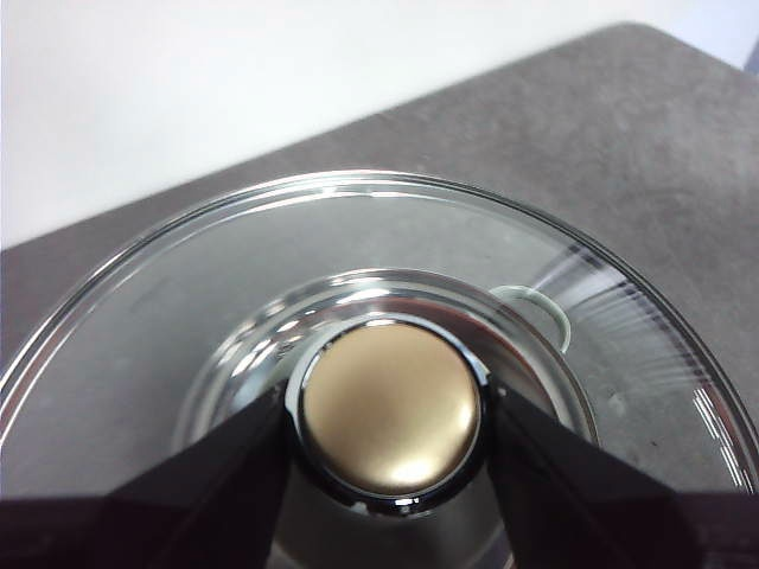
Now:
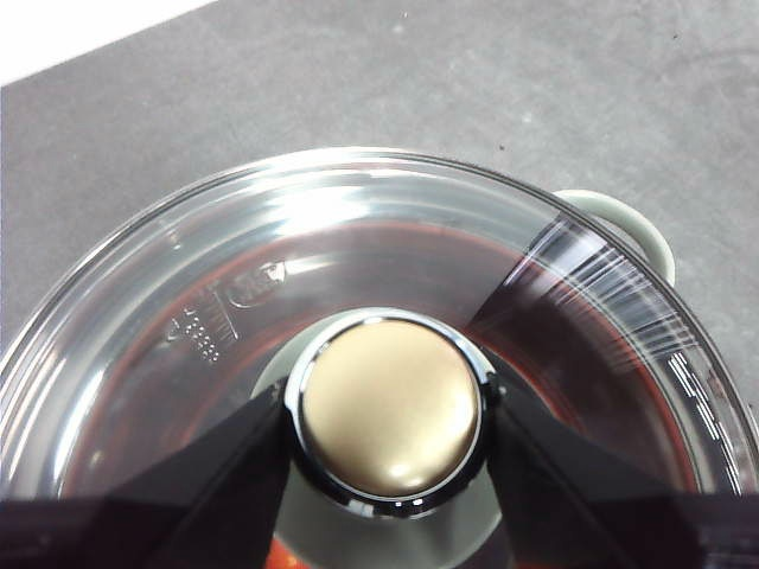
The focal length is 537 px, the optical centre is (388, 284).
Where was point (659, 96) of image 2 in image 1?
[609, 222]
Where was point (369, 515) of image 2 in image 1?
moved
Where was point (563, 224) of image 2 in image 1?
[500, 304]
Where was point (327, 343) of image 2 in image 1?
moved
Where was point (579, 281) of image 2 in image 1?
[508, 337]
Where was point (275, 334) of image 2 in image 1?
hidden
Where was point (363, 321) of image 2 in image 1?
moved
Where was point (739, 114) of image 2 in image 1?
[669, 236]
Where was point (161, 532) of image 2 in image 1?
on the gripper
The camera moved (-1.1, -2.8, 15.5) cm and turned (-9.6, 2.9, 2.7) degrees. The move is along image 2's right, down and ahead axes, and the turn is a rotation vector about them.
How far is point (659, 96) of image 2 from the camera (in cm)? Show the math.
Match in image 1: (609, 222)
Lens distortion: small
Corrected for the turn = (609, 222) rotated by (9.6, -2.9, -2.7) degrees = (580, 120)
Parallax in x = 580 - 659 = -79 px
Pixels from centre = 580 - 388 = 192 px
Depth = (focal length * move right - pixels from centre * move ahead) / parallax = (537 * (-1.1) - 192 * 15.5) / (-79) = (-590.7 - 2976) / (-79) = -3566.7 / (-79) = 45.1 cm
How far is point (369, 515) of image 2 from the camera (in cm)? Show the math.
Match in image 1: it moved, so can't triangulate
Depth by eye ~ 10.1 cm
